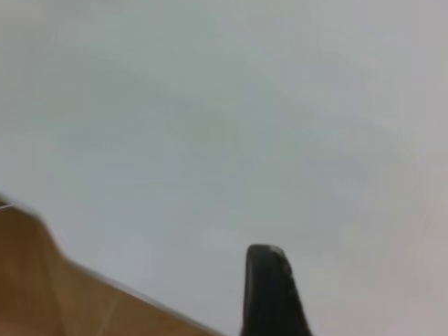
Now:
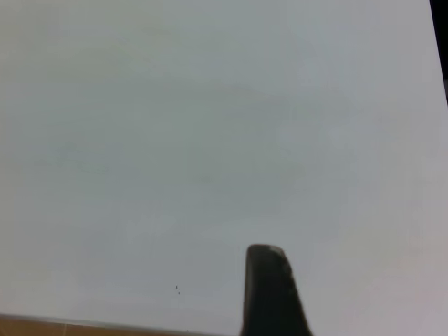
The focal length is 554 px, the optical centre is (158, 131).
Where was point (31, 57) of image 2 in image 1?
[178, 45]
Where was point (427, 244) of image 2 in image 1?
out of view
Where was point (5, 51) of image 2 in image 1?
[157, 32]
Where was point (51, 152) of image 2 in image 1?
[169, 136]
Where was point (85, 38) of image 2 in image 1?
[233, 42]
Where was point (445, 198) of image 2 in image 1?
out of view
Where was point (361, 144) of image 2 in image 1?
out of view
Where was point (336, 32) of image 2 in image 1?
out of view
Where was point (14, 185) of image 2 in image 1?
[126, 155]
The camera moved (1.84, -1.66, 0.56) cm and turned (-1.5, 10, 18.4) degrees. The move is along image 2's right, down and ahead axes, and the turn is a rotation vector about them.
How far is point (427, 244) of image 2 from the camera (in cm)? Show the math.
Match in image 1: out of view, so can't triangulate
Estimated depth ≈ 49.0 cm
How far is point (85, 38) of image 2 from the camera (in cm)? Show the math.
Match in image 1: (233, 42)
Lens distortion: small
Corrected for the turn = (233, 42) rotated by (1.5, -10, -18.4) degrees = (103, 24)
Parallax in x = 103 - 85 = 18 px
Pixels from centre = 103 - 158 = -55 px
Depth = (focal length * move right - pixels from centre * move ahead) / parallax = (554 * 1.84 - (-55) * 0.56) / 18 = (1019.36 - (-30.8)) / 18 = 1050.16 / 18 = 58.3 cm
